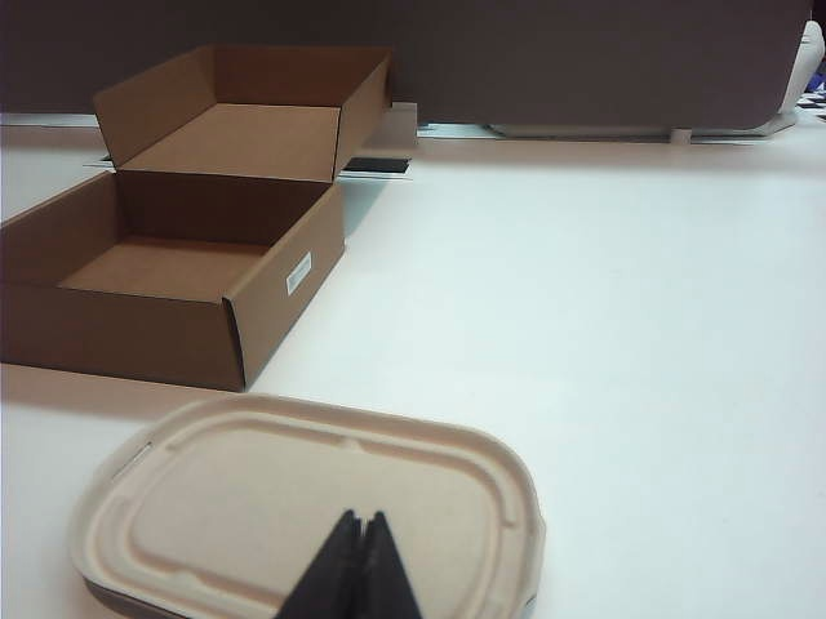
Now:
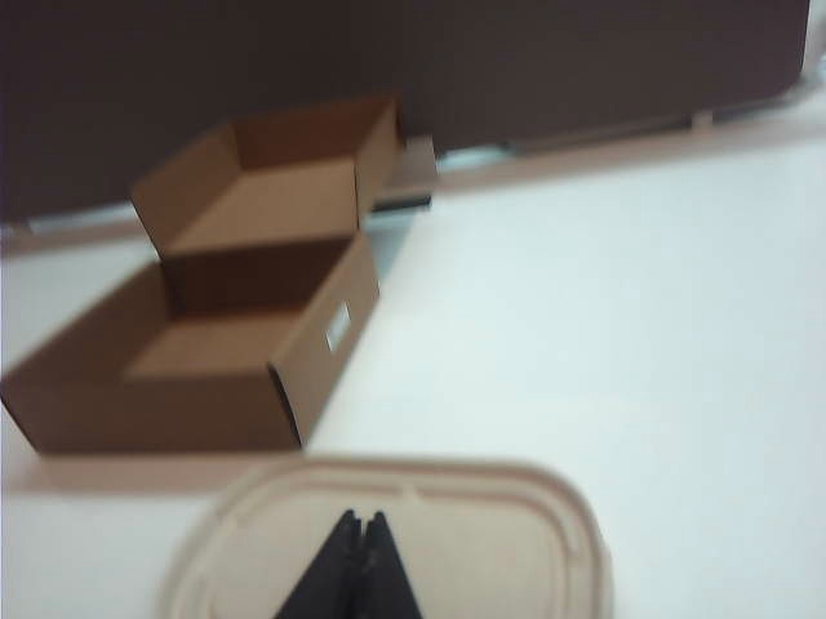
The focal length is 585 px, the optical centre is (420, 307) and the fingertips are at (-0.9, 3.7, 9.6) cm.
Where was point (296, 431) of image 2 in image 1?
[242, 370]
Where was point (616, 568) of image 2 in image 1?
[548, 537]
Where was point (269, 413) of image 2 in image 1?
[216, 348]
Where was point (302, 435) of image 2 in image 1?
[248, 374]
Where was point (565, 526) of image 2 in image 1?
[504, 495]
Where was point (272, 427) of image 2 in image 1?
[218, 362]
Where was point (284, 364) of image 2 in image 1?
[239, 302]
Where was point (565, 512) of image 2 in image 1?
[504, 481]
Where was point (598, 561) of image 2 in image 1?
[532, 530]
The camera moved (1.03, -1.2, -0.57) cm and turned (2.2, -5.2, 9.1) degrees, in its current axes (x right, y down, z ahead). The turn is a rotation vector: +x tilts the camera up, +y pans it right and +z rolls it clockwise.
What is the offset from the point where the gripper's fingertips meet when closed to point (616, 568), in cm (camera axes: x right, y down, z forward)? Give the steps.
Same point in image 1: (548, 537)
Lens distortion: small
Corrected for the turn = (548, 537) rotated by (-2.2, 5.2, -9.1) degrees = (646, 541)
Shift in x = 646 - 616 = 30 px
Pixels from centre = 646 - 420 = 226 px
Depth = (focal length · move right - pixels from centre · move ahead) / shift = (585 · 1.03 - 226 · (-0.57)) / 30 = (602.55 - (-128.82)) / 30 = 731.37 / 30 = 24.4 cm
Right of the camera = (x - centre x) · depth / focal length = (616 - 420) · 24.4 / 585 = 8.2 cm
Down from the camera = (y - centre y) · depth / focal length = (568 - 307) · 24.4 / 585 = 10.9 cm
From the fingertips = (right, down, depth) - fingertips = (8.2, 10.9, 24.4) - (-0.9, 3.7, 9.6) = (9.1, 7.2, 14.8) cm
Between the fingers? no
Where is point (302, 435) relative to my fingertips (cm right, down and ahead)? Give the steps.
Same point in image 1: (248, 374)
Lens distortion: small
Corrected for the turn = (248, 374) rotated by (-2.2, 5.2, -9.1) degrees = (317, 417)
Shift in y = 417 - 435 = -18 px
Pixels from centre = 417 - 307 = 110 px
Depth = (focal length · move down - pixels from centre · move ahead) / shift = (585 · (-1.2) - 110 · (-0.57)) / (-18) = (-702 - (-62.7)) / (-18) = -639.3 / (-18) = 35.5 cm
Right of the camera = (x - centre x) · depth / focal length = (302 - 420) · 35.5 / 585 = -7.2 cm
Down from the camera = (y - centre y) · depth / focal length = (435 - 307) · 35.5 / 585 = 7.8 cm
From the fingertips = (right, down, depth) - fingertips = (-7.2, 7.8, 35.5) - (-0.9, 3.7, 9.6) = (-6.3, 4.1, 25.9) cm
Between the fingers? no
